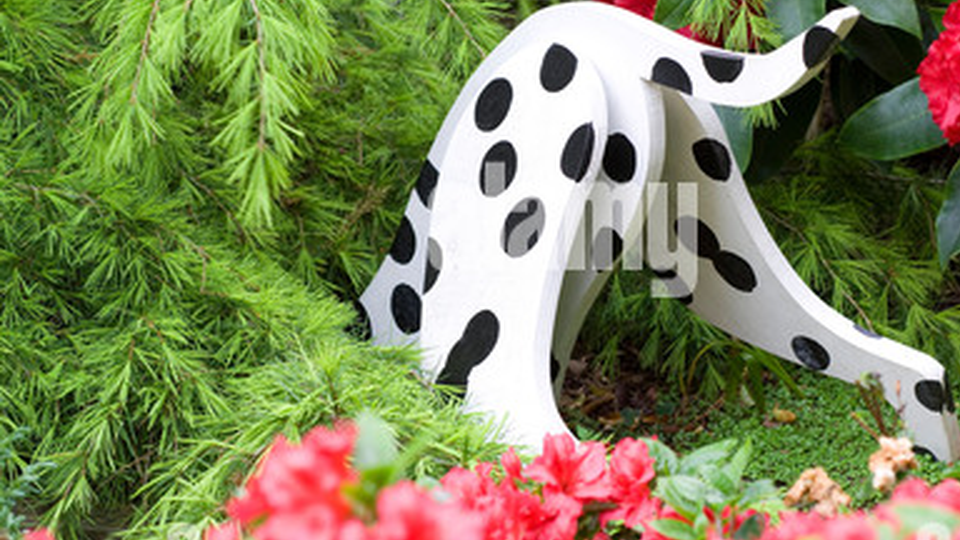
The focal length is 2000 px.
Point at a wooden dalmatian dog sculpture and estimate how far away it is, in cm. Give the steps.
Pixel: (591, 208)
Edge pixels: (416, 188), (941, 368)
Apparent size = sqrt((941 - 416)**2 + (368 - 188)**2) = 555 px
Physical size ~ 43.5 cm
Distance from the camera = focal length * physical size / apparent size = 2000 * 43.5 / 555 = 156.8 cm
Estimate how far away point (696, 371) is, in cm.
186.9
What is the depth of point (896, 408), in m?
1.539
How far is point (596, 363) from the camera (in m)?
1.936
